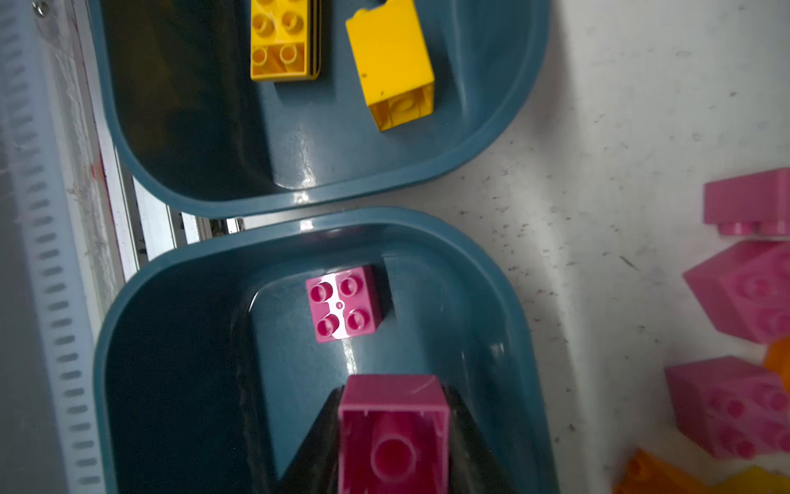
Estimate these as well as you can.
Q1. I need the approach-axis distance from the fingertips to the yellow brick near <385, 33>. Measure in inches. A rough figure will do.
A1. 4 in

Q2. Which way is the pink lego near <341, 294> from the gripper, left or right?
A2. left

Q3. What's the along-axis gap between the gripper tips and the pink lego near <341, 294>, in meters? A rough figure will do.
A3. 0.05 m

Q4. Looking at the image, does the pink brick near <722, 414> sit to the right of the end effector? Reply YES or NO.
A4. YES

